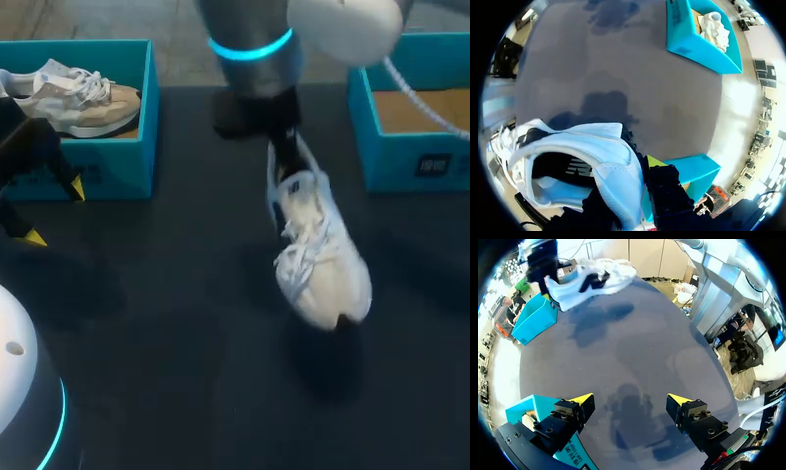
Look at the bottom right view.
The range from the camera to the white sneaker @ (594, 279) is 204 mm.
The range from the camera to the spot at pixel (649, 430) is 246 mm.
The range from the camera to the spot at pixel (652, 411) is 271 mm.
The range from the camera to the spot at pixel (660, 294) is 514 mm.
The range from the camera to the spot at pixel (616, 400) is 285 mm.
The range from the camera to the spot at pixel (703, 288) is 474 mm.
